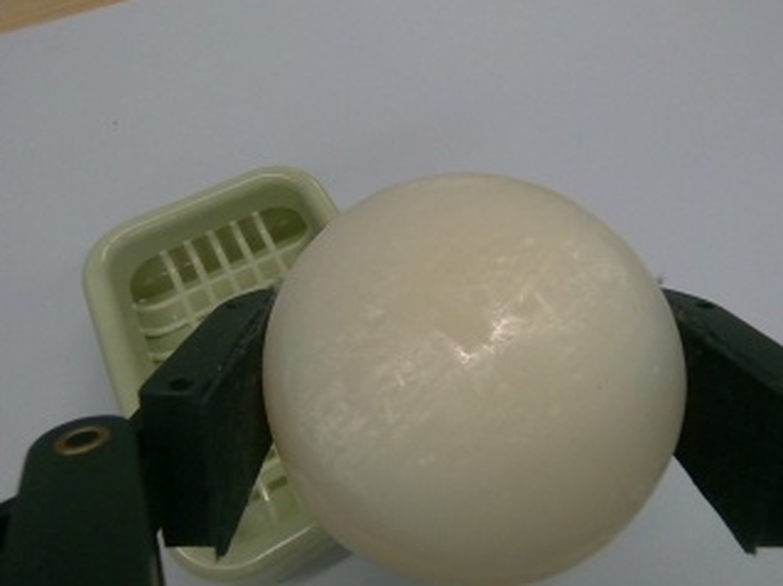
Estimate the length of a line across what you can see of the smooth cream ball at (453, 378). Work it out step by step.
True size ≈ 5.5 cm
Edge pixels: (266, 378), (683, 378)
Apparent size = 683 − 266 = 417 px
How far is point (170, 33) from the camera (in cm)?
27.4
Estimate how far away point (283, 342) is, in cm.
7.2
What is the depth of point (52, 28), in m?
0.27
